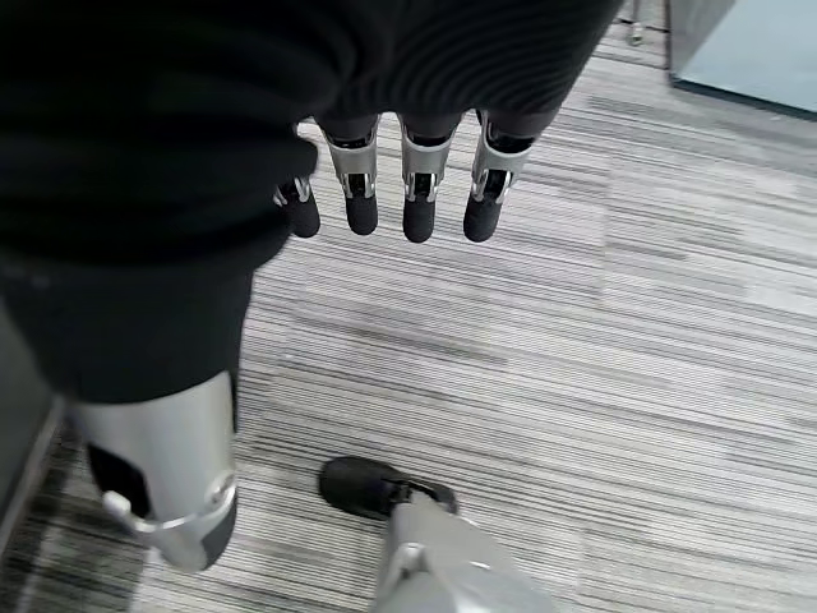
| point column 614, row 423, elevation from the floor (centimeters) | 0.0 |
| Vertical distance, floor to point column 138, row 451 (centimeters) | 49.8 |
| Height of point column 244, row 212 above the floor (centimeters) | 52.0 |
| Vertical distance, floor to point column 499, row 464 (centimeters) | 0.0 |
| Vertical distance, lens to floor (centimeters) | 56.9 |
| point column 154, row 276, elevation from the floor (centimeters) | 52.0 |
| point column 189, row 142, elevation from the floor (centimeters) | 53.1 |
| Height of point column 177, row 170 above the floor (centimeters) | 52.9 |
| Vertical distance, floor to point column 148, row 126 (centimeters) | 53.3 |
